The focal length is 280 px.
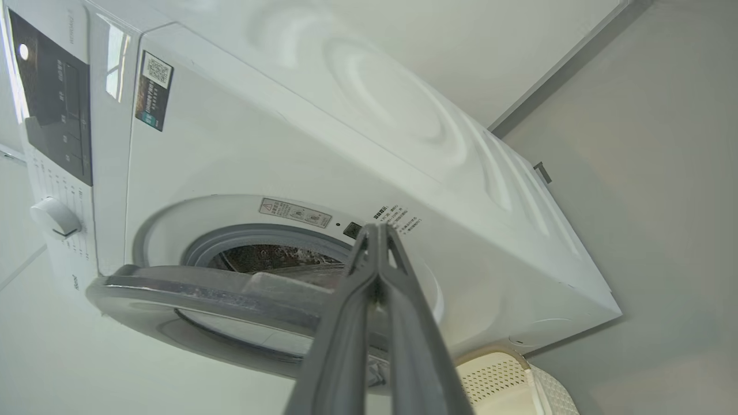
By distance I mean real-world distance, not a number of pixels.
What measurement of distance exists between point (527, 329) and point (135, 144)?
0.49 meters

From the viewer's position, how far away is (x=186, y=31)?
18.5cm

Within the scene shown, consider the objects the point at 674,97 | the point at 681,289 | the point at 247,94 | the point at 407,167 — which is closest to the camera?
the point at 247,94

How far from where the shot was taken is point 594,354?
422mm

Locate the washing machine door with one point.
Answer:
(190, 286)

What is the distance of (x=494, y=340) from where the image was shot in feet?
1.36

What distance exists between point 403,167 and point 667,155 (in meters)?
0.52

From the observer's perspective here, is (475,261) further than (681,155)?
No

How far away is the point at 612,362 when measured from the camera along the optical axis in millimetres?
399

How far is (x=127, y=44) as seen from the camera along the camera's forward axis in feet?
0.55

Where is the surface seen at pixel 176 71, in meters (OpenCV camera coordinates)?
(-0.122, -0.101, 0.178)

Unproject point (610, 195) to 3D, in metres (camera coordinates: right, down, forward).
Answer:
(0.451, -0.064, 0.517)

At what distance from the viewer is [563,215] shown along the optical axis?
0.56 meters

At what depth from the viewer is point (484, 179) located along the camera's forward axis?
384 millimetres

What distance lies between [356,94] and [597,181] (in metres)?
0.54

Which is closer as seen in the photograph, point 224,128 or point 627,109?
point 224,128

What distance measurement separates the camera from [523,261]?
1.001 ft

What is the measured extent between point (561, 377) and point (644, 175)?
1.234ft
